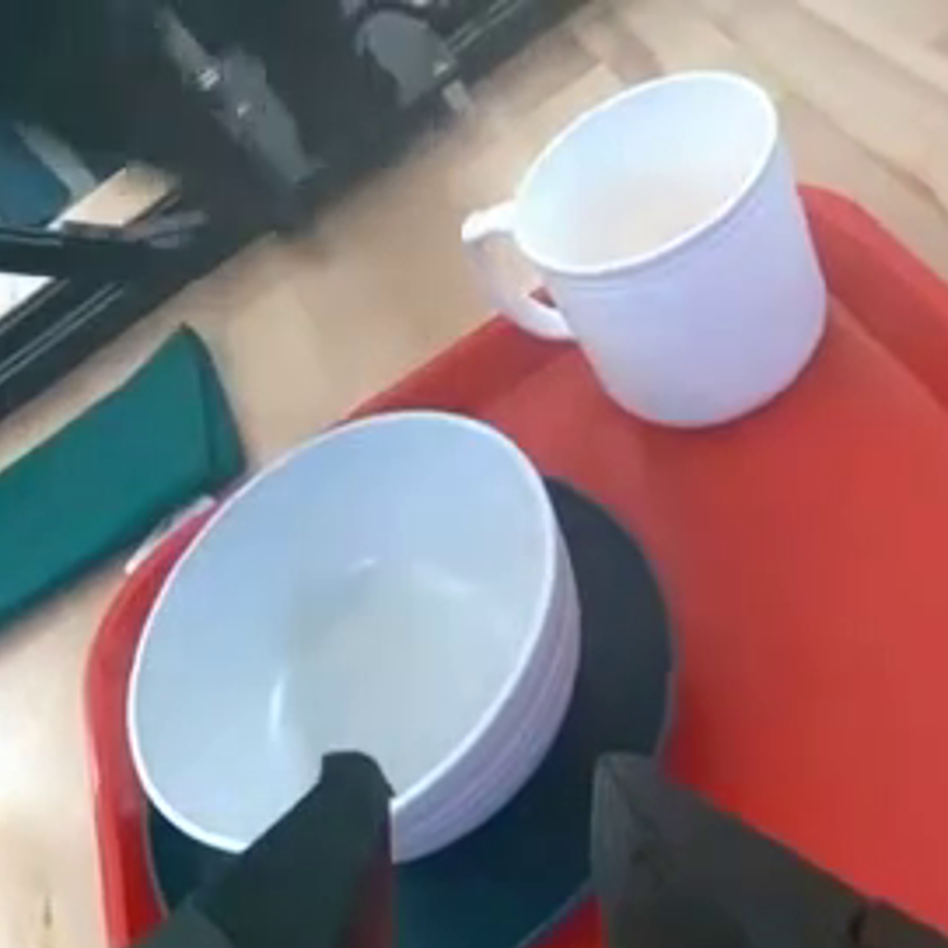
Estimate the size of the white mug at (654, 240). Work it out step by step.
Real span: about 11.7 cm
Edges: (586, 113), (747, 415)
Span in the image = sqrt((747 - 586)^2 + (415 - 113)^2) = 342 px
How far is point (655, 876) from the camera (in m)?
0.092
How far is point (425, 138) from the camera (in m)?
0.611
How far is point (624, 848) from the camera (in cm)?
10.0
